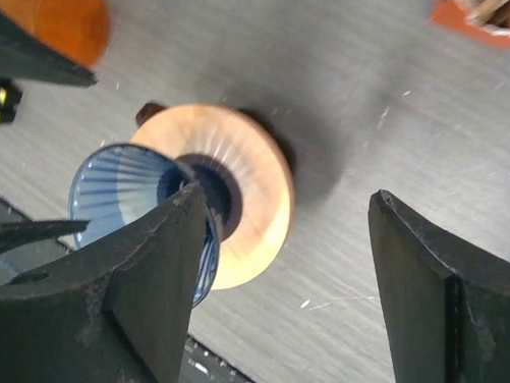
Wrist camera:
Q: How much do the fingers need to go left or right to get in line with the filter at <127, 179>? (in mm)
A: Left: 95 millimeters
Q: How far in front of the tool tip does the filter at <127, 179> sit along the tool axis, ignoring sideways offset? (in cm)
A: ~6.8 centimeters
